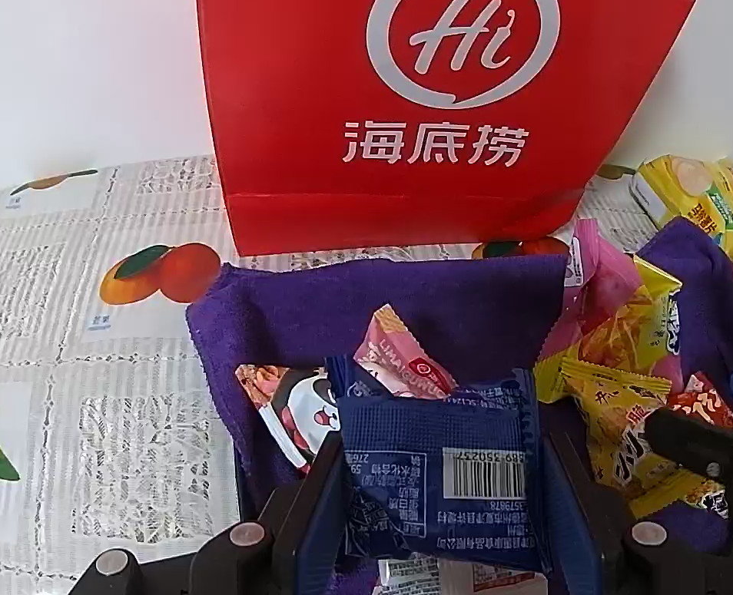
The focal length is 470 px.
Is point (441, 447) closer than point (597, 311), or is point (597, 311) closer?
point (441, 447)

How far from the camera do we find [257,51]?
0.177 m

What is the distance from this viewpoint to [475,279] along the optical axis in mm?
253

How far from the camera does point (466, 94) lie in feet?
0.667

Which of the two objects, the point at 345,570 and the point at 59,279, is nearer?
the point at 345,570

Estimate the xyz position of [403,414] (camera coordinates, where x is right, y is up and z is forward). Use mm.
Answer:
(8, -27, 107)

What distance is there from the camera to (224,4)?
0.515 feet

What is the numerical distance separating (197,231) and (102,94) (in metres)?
0.138

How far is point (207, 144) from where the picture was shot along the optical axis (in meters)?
0.346

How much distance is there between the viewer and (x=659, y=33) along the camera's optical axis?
17.2 centimetres

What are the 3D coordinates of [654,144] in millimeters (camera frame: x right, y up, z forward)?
(274, 156, 383)

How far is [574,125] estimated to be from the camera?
224mm

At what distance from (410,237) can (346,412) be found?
201 millimetres

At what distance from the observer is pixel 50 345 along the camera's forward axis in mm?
240

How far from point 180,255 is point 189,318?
0.261ft

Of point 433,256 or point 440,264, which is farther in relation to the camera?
point 433,256

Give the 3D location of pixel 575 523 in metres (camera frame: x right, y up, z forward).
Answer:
(0.038, -0.042, 0.075)

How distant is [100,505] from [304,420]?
0.404 feet

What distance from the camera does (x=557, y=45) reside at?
18.0 cm

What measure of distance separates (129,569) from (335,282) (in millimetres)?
185

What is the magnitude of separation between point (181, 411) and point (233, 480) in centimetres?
4.6

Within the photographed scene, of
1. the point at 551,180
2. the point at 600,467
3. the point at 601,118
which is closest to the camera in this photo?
the point at 600,467

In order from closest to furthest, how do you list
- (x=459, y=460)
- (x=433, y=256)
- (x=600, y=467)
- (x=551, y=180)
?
(x=459, y=460)
(x=600, y=467)
(x=551, y=180)
(x=433, y=256)
